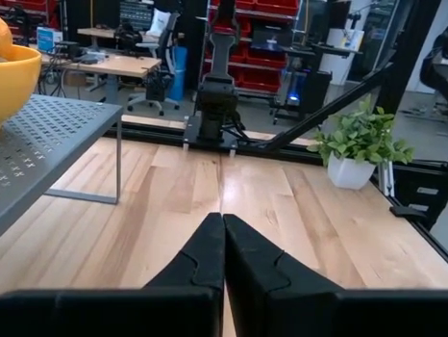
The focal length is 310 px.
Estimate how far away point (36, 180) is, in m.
0.225
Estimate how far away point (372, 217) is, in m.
0.542
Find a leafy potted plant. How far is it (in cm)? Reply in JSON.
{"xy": [358, 147], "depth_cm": 56.2}
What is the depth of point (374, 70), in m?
0.639
